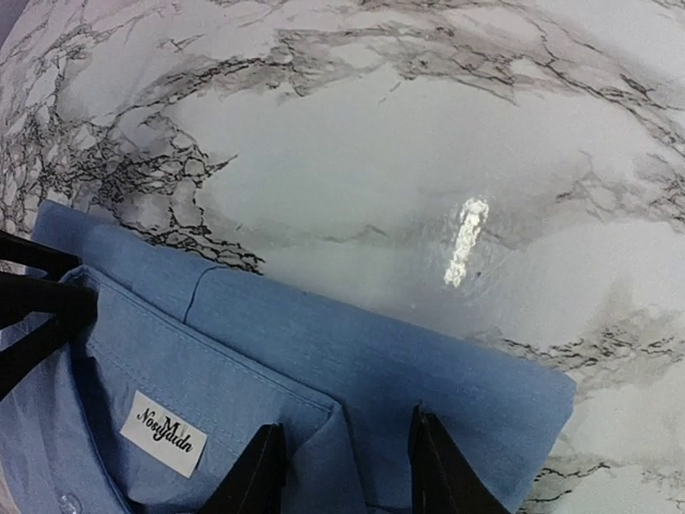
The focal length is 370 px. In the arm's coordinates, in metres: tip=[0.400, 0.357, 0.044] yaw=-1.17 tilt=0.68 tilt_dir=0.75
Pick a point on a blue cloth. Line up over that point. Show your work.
Blue cloth: pixel (237, 350)
Where the gripper would land: (338, 440)
Gap right in the image ≈ -0.033 m
Gap up in the image ≈ 0.025 m
Image right, in the arm's axes = (cos(yaw), sin(yaw)) = (cos(-1.17), sin(-1.17)) = (0.390, -0.921)
Image up, in the arm's axes = (-sin(yaw), cos(yaw)) = (0.921, 0.390)
Move = gap right · image right + gap up · image up = -0.033 · (0.390, -0.921) + 0.025 · (0.921, 0.390) = (0.010, 0.040) m
New position = tip + move = (0.400, 0.357) + (0.010, 0.040) = (0.410, 0.397) m
Length of the move = √(0.010² + 0.040²) = 0.041 m
Lined up already (within 0.02 m)? 0.041 ≥ 0.02, so no
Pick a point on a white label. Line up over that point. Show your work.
White label: pixel (153, 428)
Where the gripper would land: (338, 440)
Gap right in the image ≈ -0.066 m
Gap up in the image ≈ -0.006 m (measured in the arm's xy plane; from this camera angle, the point appears above the landing spot)
Image right, in the arm's axes = (cos(yaw), sin(yaw)) = (cos(-1.17), sin(-1.17)) = (0.390, -0.921)
Image up, in the arm's axes = (-sin(yaw), cos(yaw)) = (0.921, 0.390)
Move = gap right · image right + gap up · image up = -0.066 · (0.390, -0.921) + (-0.006) · (0.921, 0.390) = (-0.031, 0.058) m
New position = tip + move = (0.400, 0.357) + (-0.031, 0.058) = (0.369, 0.415) m
Length of the move = √((-0.031)² + 0.058²) = 0.066 m
Lined up already (within 0.02 m)? 0.066 ≥ 0.02, so no
